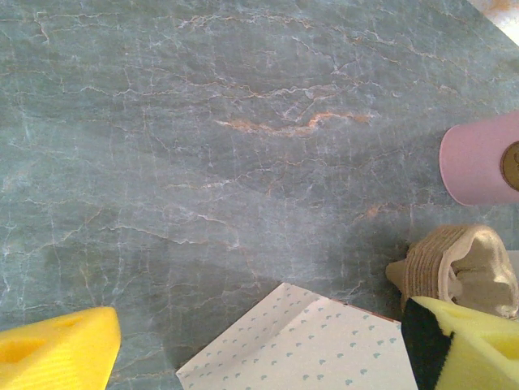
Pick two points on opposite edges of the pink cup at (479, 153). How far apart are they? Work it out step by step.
Physical size ≈ 9.7 cm
Opposite edges: (479, 122), (479, 204)
Size in the image = 204 - 122 = 82 px
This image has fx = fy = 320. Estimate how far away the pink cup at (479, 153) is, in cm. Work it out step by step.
Distance from the camera = focal length × physical size / size in the image = 320 × 9.7 / 82 = 37.9 cm
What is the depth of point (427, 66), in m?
0.397
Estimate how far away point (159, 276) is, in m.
0.234
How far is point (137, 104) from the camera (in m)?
0.237
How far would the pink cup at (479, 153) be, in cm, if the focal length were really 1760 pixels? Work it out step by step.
Distance from the camera = focal length × physical size / size in the image = 1760 × 9.7 / 82 = 208.2 cm
